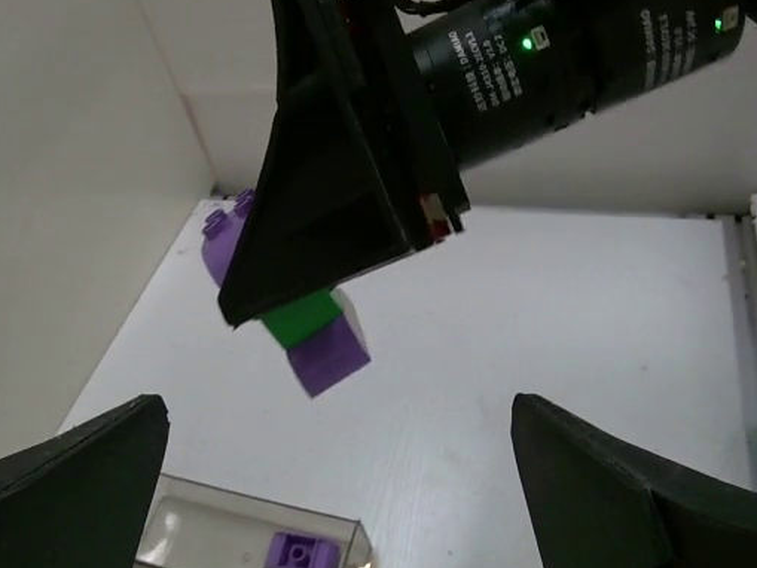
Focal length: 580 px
Q: If paint floods the photo upward from the bottom, does the purple brick at (298, 555) stay clear of it longer than the green brick at (295, 321)?
A: No.
Q: Suppose a lens blur is added that grows stronger with distance from the camera. Which of the purple brick at (298, 555) or the green brick at (295, 321) would be less blurred?
A: The green brick.
Q: Suppose someone nudged the purple brick at (298, 555) farther from the gripper. In the camera's view, would it shift right or left?
A: Left.
